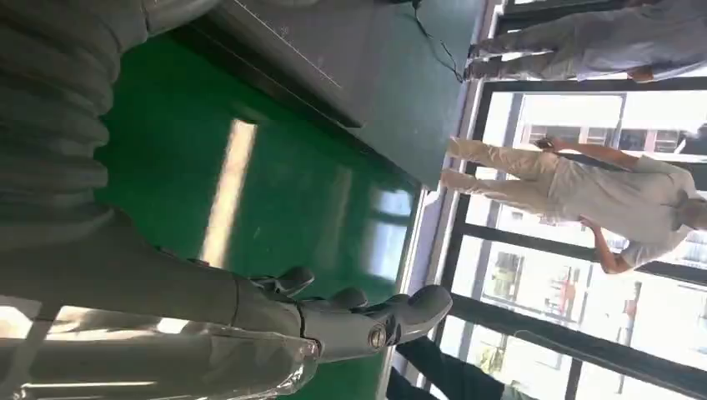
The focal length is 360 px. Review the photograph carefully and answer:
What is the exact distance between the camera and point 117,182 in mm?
302

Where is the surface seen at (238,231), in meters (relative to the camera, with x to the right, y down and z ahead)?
(-0.131, 0.032, 0.408)

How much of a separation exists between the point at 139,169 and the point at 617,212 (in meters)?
2.03

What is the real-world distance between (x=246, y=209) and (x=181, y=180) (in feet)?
0.28

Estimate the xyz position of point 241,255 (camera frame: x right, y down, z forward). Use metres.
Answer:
(-0.130, 0.061, 0.417)

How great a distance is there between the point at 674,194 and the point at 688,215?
104 mm

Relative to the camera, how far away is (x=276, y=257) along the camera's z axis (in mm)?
463

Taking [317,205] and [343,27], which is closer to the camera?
[343,27]

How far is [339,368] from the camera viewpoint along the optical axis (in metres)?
0.60

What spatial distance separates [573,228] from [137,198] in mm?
2981

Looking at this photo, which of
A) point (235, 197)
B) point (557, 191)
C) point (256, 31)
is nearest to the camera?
point (256, 31)

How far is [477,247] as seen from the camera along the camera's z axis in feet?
9.82

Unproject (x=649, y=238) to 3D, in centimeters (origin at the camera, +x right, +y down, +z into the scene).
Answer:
(137.6, 16.9, 166.5)

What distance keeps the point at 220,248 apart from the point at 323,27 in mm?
251

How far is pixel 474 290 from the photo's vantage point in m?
2.95

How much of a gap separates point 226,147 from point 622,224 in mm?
1960

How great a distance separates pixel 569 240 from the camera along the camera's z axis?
8.767 ft

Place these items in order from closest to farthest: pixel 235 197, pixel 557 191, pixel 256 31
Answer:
pixel 256 31
pixel 235 197
pixel 557 191

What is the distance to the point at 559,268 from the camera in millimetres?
2675

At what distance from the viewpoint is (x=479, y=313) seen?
2.81 meters

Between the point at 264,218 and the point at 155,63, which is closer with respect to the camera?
the point at 155,63

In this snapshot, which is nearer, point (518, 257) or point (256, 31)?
point (256, 31)

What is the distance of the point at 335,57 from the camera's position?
36.1cm
